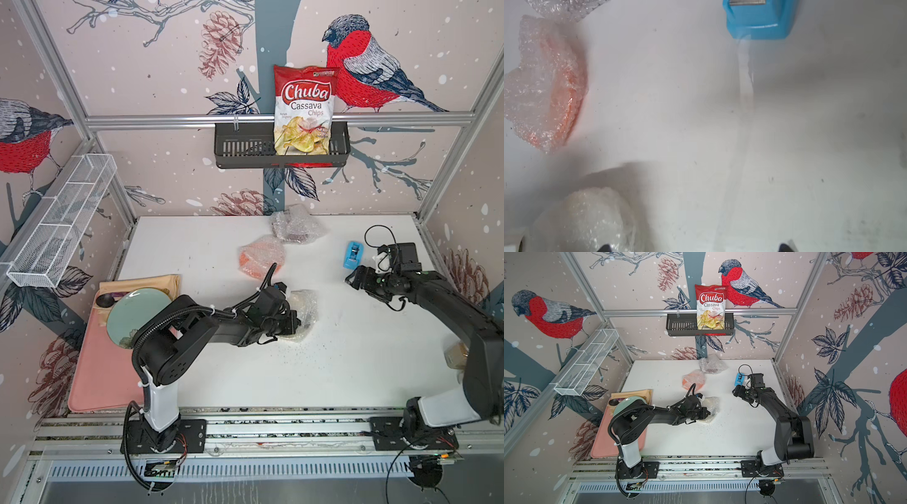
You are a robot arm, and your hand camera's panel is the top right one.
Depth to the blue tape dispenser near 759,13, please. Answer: I'd estimate 5.9 inches.
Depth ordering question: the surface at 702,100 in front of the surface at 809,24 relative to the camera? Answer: no
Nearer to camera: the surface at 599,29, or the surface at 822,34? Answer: That's the surface at 822,34.
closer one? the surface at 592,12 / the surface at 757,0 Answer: Looks like the surface at 757,0.
